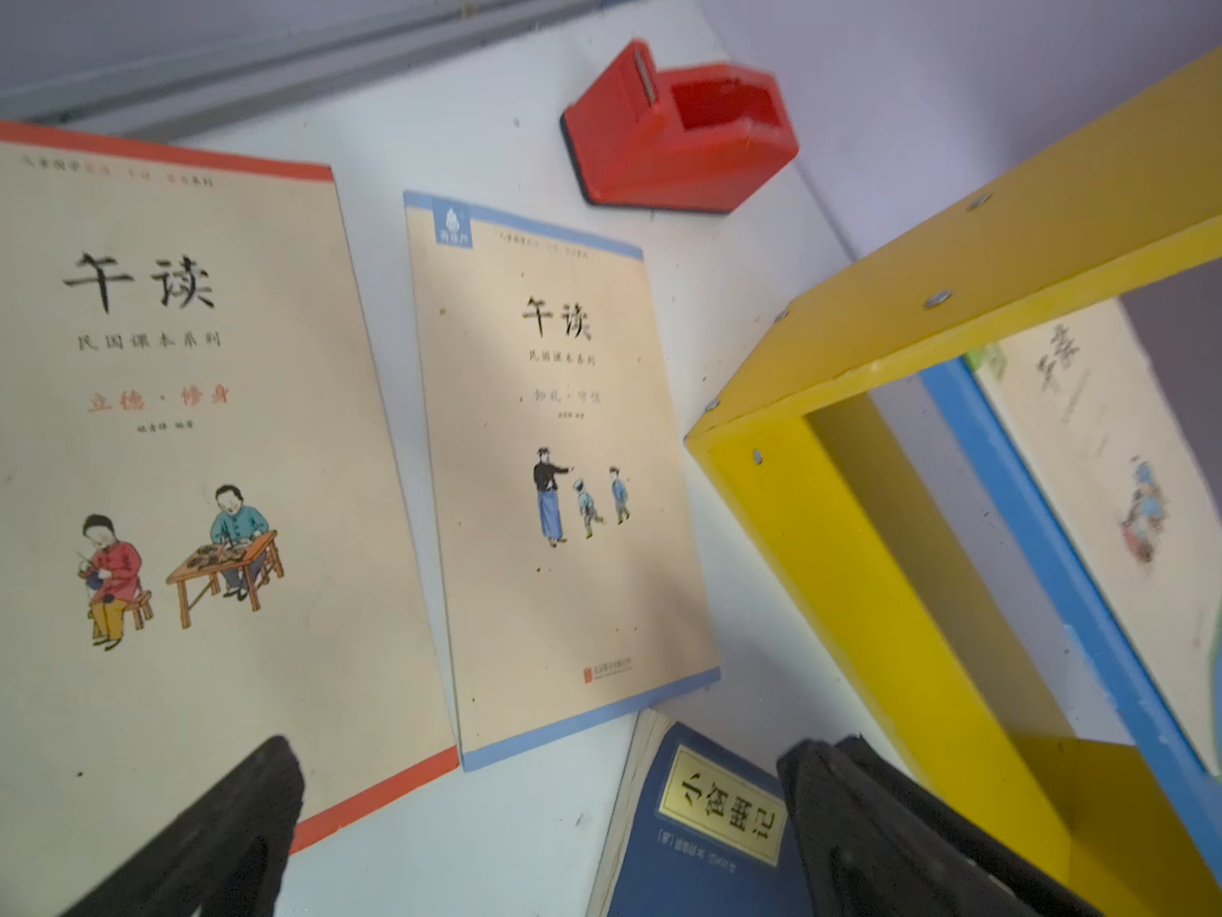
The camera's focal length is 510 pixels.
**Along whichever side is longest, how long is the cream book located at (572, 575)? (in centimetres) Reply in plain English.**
Somewhere around 26.6 cm.

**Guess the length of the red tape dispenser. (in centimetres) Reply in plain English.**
Maybe 15.7 cm.

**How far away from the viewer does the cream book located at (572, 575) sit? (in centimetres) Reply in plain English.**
It's roughly 26.8 cm from the lens.

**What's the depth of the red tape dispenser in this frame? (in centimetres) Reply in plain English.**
Approximately 30.4 cm.

